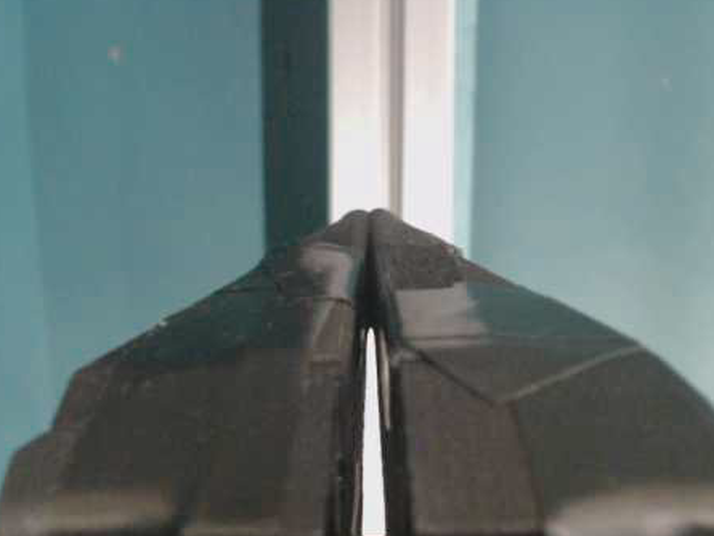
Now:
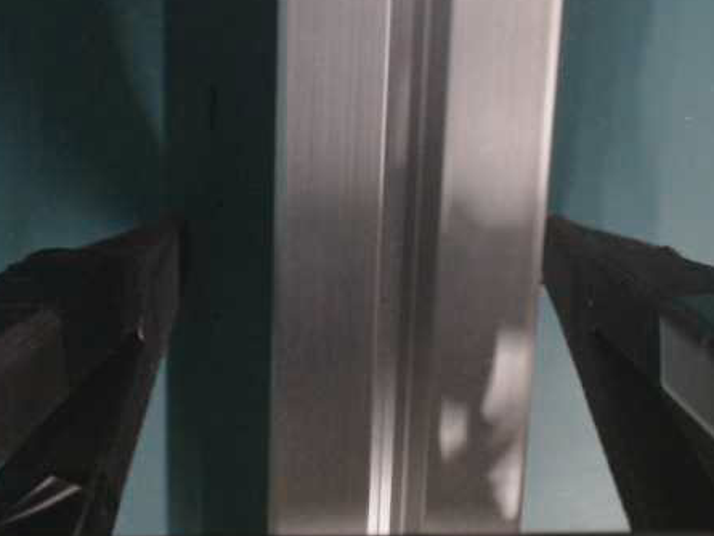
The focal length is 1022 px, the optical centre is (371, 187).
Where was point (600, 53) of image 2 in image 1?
[503, 32]
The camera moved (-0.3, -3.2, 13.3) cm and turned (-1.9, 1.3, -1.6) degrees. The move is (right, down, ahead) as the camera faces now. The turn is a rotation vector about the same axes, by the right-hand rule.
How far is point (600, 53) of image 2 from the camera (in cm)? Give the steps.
In image 1: (503, 32)
Lens distortion: small
With the camera's turn undone = (503, 32) rotated by (1.9, -1.3, 1.6) degrees = (485, 1)
Parallax in x = 485 − 600 = -115 px
Pixels from centre = 485 − 371 = 114 px
Depth = (focal length × move right − pixels from centre × move ahead) / parallax = (1022 × (-0.3) − 114 × 13.3) / (-115) = (-306.6 − 1516.2) / (-115) = -1822.8 / (-115) = 15.9 cm
